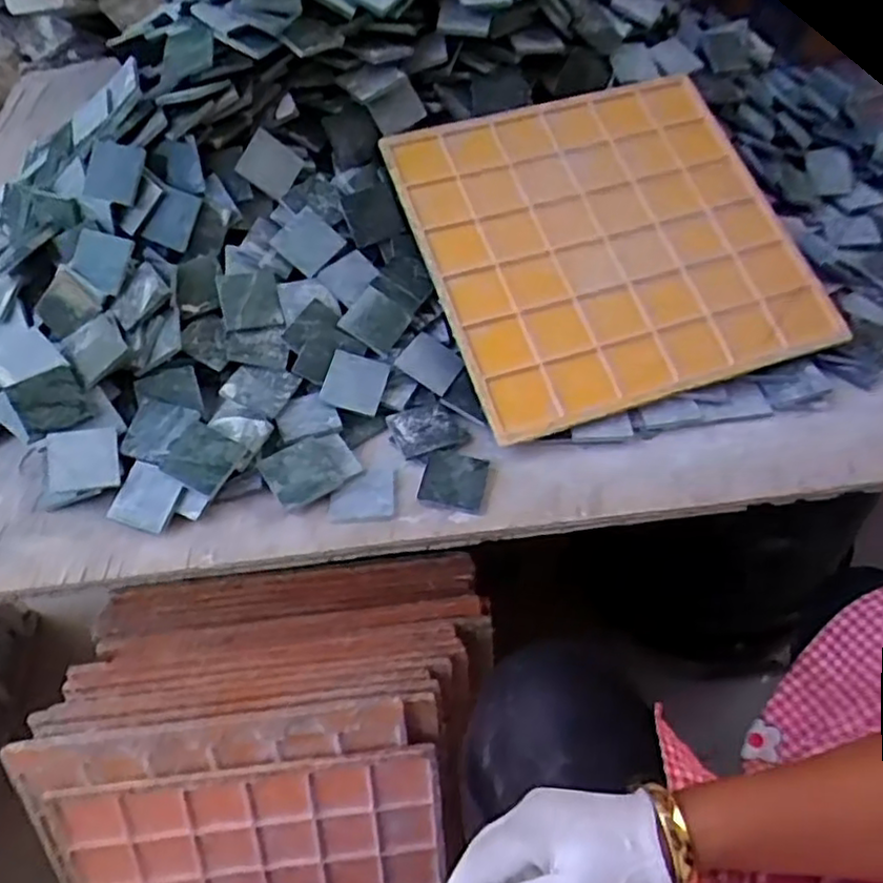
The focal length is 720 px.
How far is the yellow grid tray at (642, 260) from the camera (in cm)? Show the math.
Edges: (441, 308), (770, 204)
Physical span ≈ 31.8 cm
Apparent span = sqrt((770 - 441)^2 + (308 - 204)^2) = 345 px
Depth = focal length * physical span / apparent span = 720 * 31.8 / 345 = 66.4 cm
